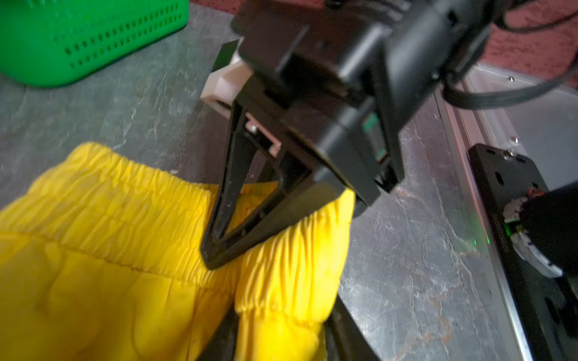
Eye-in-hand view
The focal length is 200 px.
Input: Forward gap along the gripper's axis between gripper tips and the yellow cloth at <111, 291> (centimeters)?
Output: around 0.8 centimeters
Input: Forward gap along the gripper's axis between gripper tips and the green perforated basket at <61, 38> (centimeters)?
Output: around 14.2 centimeters
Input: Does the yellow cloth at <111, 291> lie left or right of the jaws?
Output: left
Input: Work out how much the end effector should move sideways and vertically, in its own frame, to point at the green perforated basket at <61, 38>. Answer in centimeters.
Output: left: 18.6 centimeters and up: 11.0 centimeters
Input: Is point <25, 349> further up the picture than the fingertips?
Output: no
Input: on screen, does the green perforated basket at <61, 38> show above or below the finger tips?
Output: above
